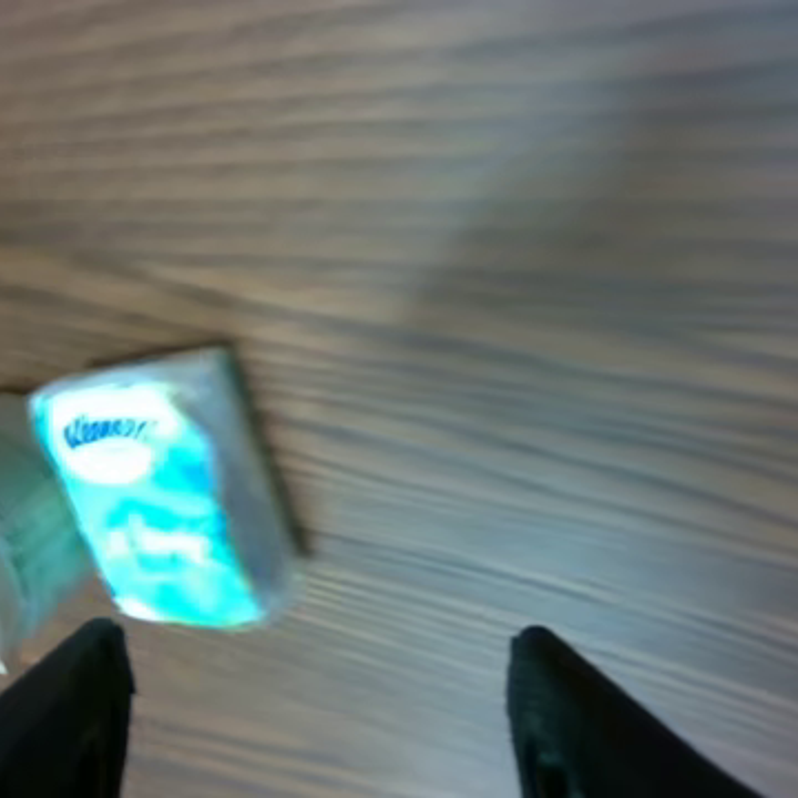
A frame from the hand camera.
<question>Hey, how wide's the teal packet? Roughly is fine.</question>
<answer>5 centimetres</answer>
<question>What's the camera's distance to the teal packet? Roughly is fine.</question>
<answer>18 centimetres</answer>
